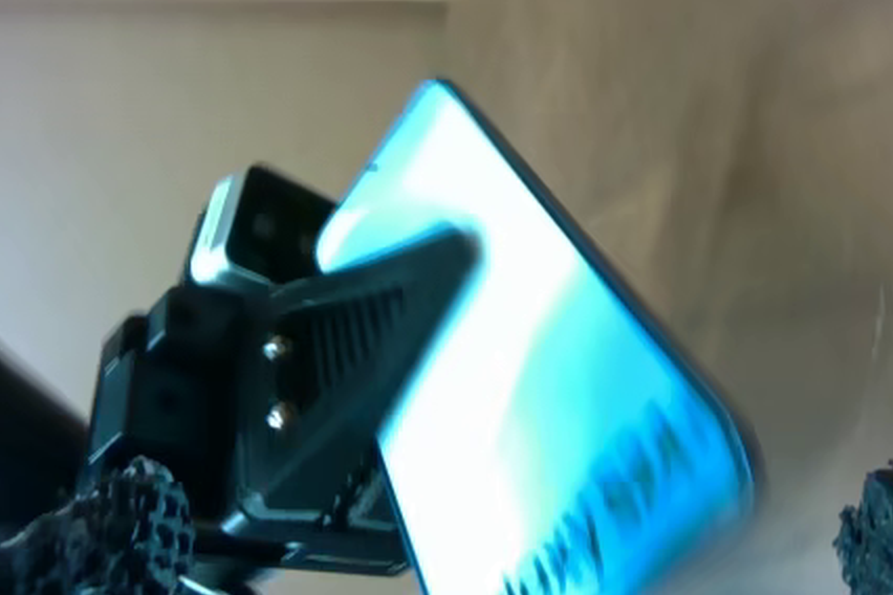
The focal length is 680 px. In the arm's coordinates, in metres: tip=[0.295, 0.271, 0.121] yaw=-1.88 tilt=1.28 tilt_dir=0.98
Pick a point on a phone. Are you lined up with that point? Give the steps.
Phone: pixel (571, 461)
Spot straight below the gripper: (696, 476)
Offset right in the picture ≈ -0.023 m
Offset up in the picture ≈ -0.006 m (measured in the arm's xy plane; from this camera angle, the point appears above the landing spot)
Picture right, in the arm's axes = (cos(yaw), sin(yaw)) = (cos(-1.88), sin(-1.88)) = (-0.304, -0.953)
Picture up, in the arm's axes = (-sin(yaw), cos(yaw)) = (0.953, -0.304)
Move = offset right * picture right + offset up * picture up = -0.023 * (-0.304, -0.953) + (-0.006) * (0.953, -0.304) = (0.001, 0.024) m
Target = tip + move = (0.295, 0.271) + (0.001, 0.024) = (0.296, 0.295) m
Length of the move = sqrt(0.001^2 + 0.024^2) = 0.024 m
Lined up (within 0.02 m)? 0.024 >= 0.02, so no
